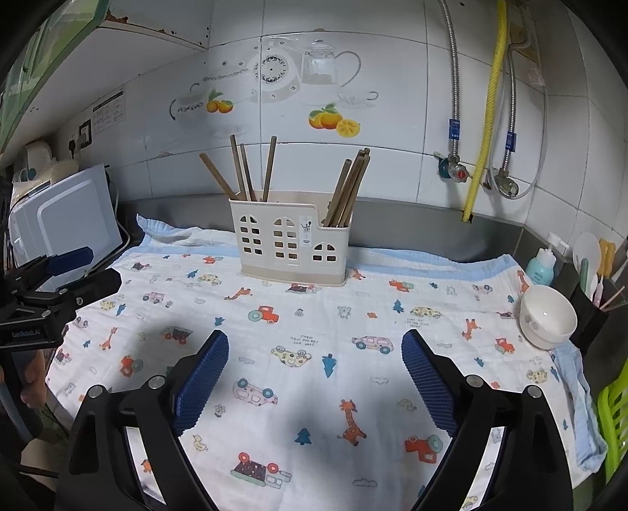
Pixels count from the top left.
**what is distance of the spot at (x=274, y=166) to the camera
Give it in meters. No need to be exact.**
0.47 m.

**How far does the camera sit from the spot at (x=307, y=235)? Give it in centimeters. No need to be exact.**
36 cm.

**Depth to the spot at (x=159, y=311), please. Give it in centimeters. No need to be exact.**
34 cm.

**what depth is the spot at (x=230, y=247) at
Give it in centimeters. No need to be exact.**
50 cm.

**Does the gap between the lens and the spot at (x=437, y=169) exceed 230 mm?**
Yes.

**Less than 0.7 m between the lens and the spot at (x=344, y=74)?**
Yes.

